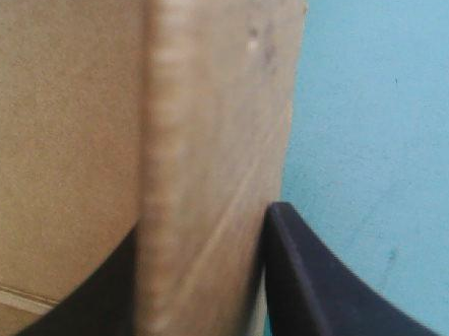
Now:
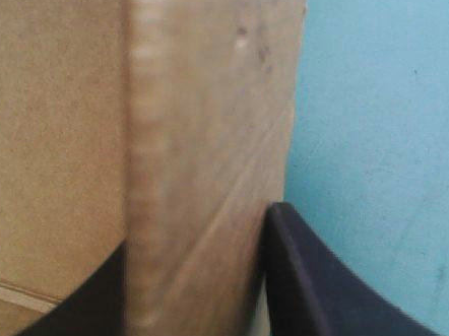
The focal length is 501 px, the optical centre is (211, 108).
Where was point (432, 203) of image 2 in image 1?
[393, 194]
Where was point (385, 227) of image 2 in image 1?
[350, 211]
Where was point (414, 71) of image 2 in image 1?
[394, 79]
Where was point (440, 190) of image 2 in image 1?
[402, 184]
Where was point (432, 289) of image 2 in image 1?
[383, 268]
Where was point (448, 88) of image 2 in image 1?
[420, 98]
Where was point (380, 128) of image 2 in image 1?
[357, 124]
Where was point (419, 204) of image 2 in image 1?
[382, 194]
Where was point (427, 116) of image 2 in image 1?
[399, 119]
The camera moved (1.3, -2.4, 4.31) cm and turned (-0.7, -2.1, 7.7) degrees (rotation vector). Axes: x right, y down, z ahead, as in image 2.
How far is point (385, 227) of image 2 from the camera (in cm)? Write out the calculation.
Same point in image 1: (350, 211)
Lens distortion: small
Corrected for the turn = (350, 211) rotated by (0.7, 2.1, -7.7) degrees = (382, 185)
Disparity in y = 185 - 227 = -42 px
Pixels from centre = 185 - 108 = 77 px
Depth = (focal length × move down - pixels from centre × move ahead) / disparity = (501 × (-2.4) - 77 × 4.31) / (-42) = (-1202.4 - 331.87) / (-42) = -1534.27 / (-42) = 36.5 cm
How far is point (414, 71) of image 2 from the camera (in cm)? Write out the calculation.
Same point in image 1: (394, 79)
Lens distortion: small
Corrected for the turn = (394, 79) rotated by (0.7, 2.1, -7.7) degrees = (409, 47)
Disparity in y = 47 - 71 = -24 px
Pixels from centre = 47 - 108 = -61 px
Depth = (focal length × move down - pixels from centre × move ahead) / disparity = (501 × (-2.4) - (-61) × 4.31) / (-24) = (-1202.4 - (-262.91)) / (-24) = -939.49 / (-24) = 39.1 cm
